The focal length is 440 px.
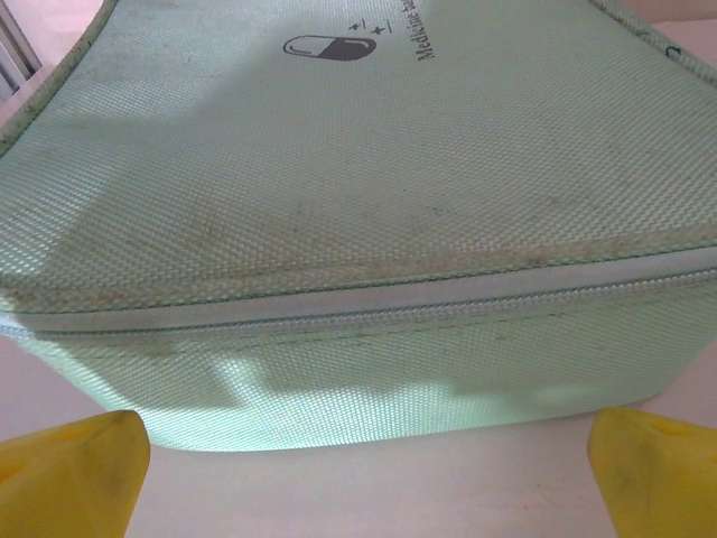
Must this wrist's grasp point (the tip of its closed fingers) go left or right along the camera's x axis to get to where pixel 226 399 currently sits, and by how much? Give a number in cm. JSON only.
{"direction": "left", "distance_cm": 3.7}

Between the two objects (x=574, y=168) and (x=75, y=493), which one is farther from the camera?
(x=574, y=168)

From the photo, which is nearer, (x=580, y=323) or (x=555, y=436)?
(x=580, y=323)

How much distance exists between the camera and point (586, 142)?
4.17 inches

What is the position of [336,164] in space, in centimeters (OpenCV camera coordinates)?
(-0.5, -2.5, 10.7)

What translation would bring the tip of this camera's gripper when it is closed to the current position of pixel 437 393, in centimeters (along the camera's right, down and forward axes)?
(2.0, 0.0, 3.0)

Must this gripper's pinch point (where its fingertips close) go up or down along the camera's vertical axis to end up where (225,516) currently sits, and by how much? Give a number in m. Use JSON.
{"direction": "down", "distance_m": 0.044}

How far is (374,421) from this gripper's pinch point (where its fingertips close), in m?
0.043

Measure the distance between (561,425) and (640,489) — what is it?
0.260 feet

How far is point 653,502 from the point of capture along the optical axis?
2.93 inches

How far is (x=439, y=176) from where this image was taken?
0.101 m

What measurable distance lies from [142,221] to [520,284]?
83 millimetres

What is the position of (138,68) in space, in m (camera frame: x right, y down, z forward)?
(-0.080, -0.072, 0.158)

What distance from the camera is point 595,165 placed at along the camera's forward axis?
0.329 feet

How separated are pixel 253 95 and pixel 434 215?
0.077 m

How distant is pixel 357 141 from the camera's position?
0.113 meters

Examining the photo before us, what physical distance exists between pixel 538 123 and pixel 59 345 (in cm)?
12.5

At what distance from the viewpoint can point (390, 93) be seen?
0.422 feet

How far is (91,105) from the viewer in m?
0.141

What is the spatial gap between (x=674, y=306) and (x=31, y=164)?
0.549 feet

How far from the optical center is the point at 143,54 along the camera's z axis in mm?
166

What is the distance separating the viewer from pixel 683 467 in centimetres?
6.7

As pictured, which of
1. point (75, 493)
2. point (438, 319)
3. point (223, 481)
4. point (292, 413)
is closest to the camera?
point (75, 493)

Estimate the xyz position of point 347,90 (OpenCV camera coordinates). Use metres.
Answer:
(-0.003, -0.054, 0.132)

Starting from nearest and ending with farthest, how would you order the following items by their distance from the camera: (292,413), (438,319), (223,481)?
1. (438,319)
2. (292,413)
3. (223,481)

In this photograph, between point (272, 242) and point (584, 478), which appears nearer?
point (272, 242)

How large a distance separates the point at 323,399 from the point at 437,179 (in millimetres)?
65
